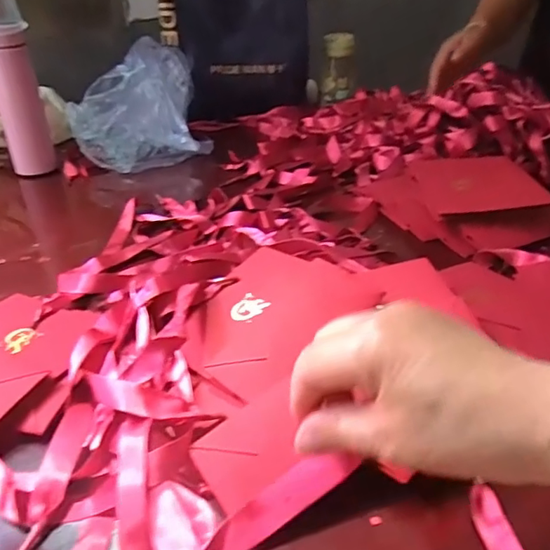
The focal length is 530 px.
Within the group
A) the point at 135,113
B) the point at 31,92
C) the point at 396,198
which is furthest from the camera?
the point at 135,113

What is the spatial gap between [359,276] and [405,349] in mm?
229

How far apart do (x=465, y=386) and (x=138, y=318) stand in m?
0.302

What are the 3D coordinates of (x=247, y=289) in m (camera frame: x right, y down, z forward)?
(-0.024, 0.013, 0.468)

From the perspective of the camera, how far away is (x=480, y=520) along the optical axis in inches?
12.55

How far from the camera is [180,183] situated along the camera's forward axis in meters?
0.933

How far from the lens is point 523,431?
19.7 centimetres

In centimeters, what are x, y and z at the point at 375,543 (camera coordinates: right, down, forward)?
(6.0, 16.0, 31.5)

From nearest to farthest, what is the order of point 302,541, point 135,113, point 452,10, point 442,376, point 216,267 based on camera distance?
point 442,376
point 302,541
point 216,267
point 135,113
point 452,10

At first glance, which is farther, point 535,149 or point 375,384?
point 535,149

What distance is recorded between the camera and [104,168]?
87.6 centimetres

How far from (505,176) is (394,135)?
0.860 ft

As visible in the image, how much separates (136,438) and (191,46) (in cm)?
91.8

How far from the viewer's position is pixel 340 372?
0.752ft

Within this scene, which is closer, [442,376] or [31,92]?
[442,376]

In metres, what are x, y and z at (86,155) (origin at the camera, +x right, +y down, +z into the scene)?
(-0.323, -0.205, 0.910)

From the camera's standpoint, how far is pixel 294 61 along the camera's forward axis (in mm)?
1077

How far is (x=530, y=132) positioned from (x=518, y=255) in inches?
10.87

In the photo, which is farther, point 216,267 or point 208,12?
point 208,12

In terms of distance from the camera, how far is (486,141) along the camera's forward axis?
0.753m

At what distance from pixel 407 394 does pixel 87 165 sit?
79.8cm

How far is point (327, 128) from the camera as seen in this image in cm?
97.2

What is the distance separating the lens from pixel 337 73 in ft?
3.700
